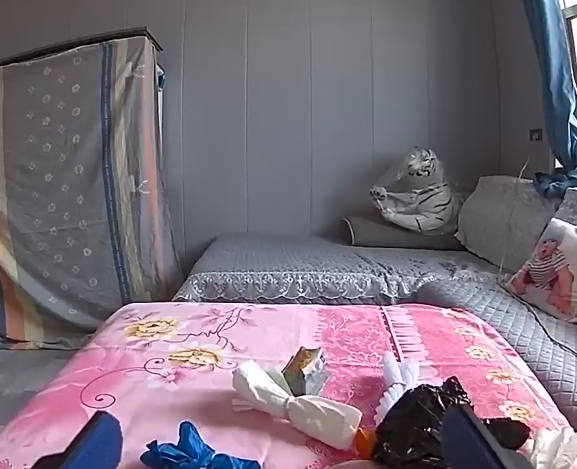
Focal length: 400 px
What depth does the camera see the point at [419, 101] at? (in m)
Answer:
2.454 metres
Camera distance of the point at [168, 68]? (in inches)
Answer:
90.3 inches
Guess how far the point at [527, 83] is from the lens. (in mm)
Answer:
2144 millimetres
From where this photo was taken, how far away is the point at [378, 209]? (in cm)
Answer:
227.8 centimetres
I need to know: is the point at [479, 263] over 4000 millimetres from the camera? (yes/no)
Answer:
No
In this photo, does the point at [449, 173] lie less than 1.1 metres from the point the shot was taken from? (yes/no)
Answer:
No
